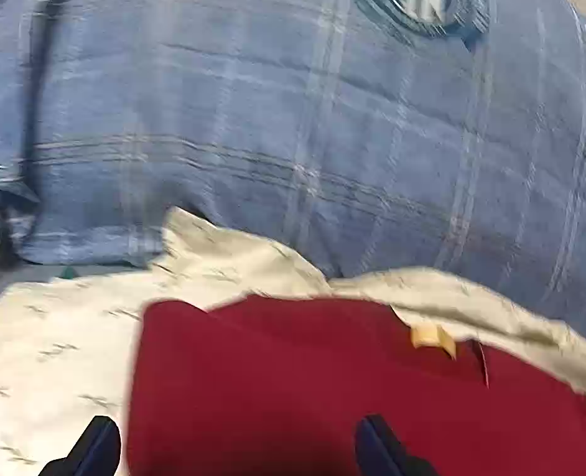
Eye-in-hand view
Query: Can you tell how far pixel (x=208, y=201) is from the camera?
Result: 0.322 meters
Query: Depth to pixel (x=415, y=465), please.
Result: 0.078 meters
Query: i need the depth for pixel (x=168, y=18)
Result: 0.298 meters
Query: How far into the scene is pixel (x=435, y=337), counting from the camera?
Result: 0.291 meters
Query: Estimate the distance that separates pixel (x=435, y=337) and pixel (x=94, y=6).
Result: 0.431 meters
